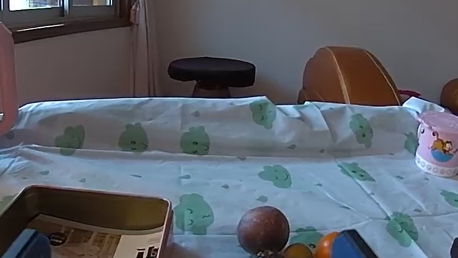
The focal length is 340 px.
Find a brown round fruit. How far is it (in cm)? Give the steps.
Location: (261, 228)
Edges: (236, 232), (289, 227)
Apparent size = sqrt((289 - 236)^2 + (232 - 227)^2) = 53 px
Actual size: about 4.6 cm
Distance from the camera = focal length * actual size / apparent size = 340 * 4.6 / 53 = 29.5 cm
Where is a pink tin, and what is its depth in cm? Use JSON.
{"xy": [443, 135], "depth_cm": 41.5}
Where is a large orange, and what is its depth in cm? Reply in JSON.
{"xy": [323, 251], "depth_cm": 26.7}
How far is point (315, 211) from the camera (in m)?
0.362
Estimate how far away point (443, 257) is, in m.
0.266
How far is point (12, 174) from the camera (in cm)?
41.6
